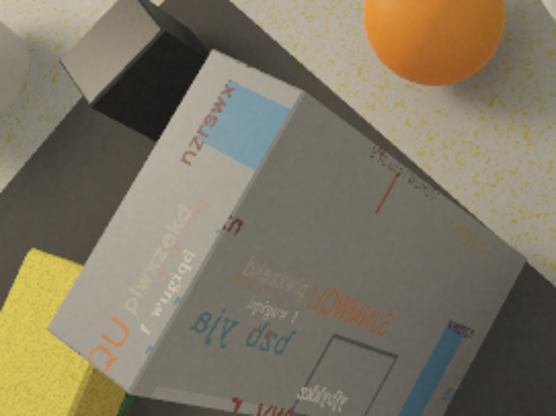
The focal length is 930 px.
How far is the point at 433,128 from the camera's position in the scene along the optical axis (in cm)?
45.2

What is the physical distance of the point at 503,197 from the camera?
420 millimetres

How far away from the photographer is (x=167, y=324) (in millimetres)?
260

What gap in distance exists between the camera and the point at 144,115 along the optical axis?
0.53 metres

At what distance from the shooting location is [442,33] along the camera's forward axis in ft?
1.33

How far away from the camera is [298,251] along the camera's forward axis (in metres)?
0.28

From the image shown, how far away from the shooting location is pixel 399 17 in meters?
0.41
